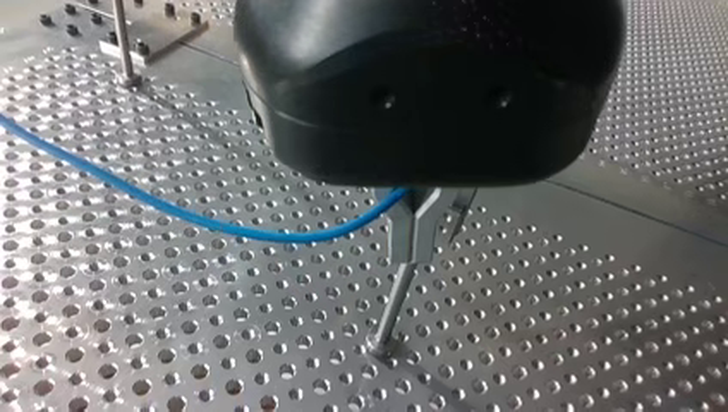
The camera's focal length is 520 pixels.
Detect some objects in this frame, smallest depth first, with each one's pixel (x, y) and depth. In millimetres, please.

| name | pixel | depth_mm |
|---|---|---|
| metal rod | [378, 344] | 297 |
| metal rod | [129, 78] | 435 |

